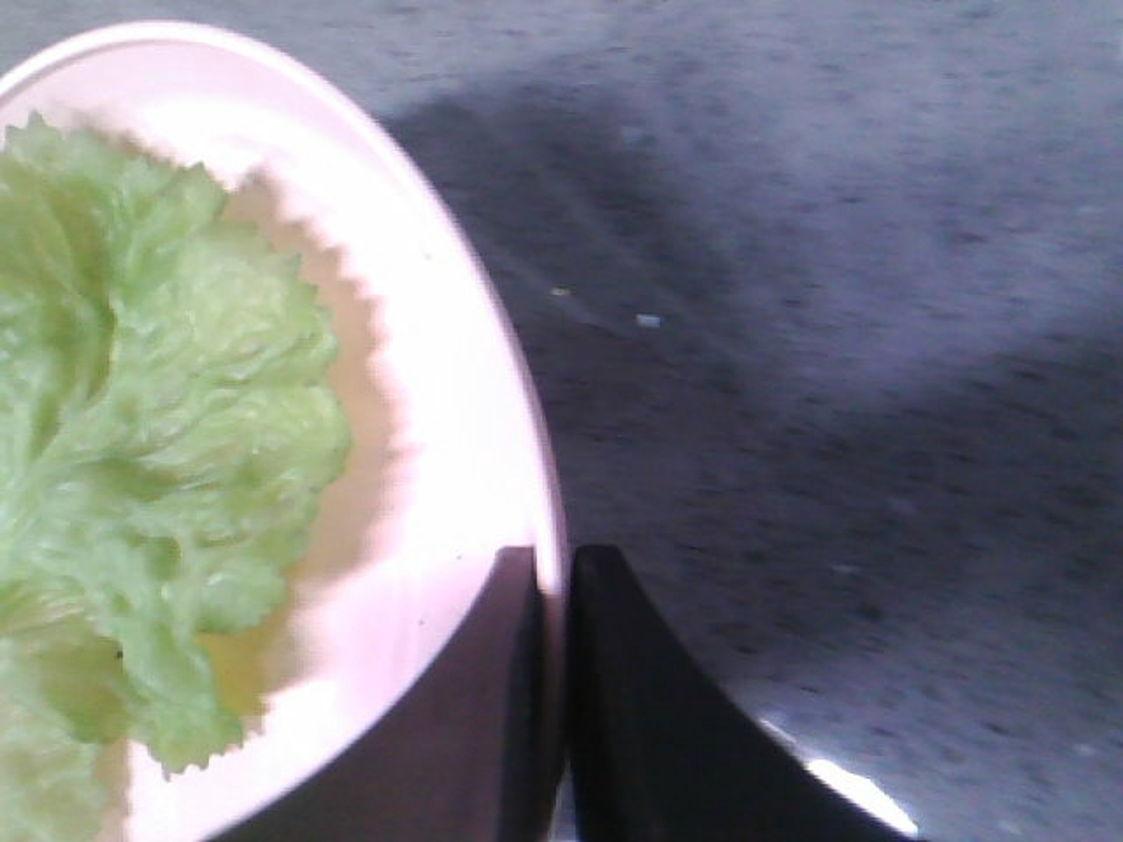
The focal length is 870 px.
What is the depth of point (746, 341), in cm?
20.4
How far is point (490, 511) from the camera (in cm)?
13.4
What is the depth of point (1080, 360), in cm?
17.9
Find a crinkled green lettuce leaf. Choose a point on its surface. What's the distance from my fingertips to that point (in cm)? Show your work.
Where the fingertips would meet: pixel (563, 607), depth ≈ 12.0 cm
Crinkled green lettuce leaf: pixel (172, 425), depth ≈ 15.2 cm
Forward = object depth - fingertip depth = 15.2 - 12.0 = 3.2 cm
Right of the fingertips ≈ -6.8 cm
Down from the fingertips ≈ -2.4 cm
Distance = √(forward² + right² + down²) = √(3.2² + (-6.8)² + (-2.4)²) = 7.9 cm
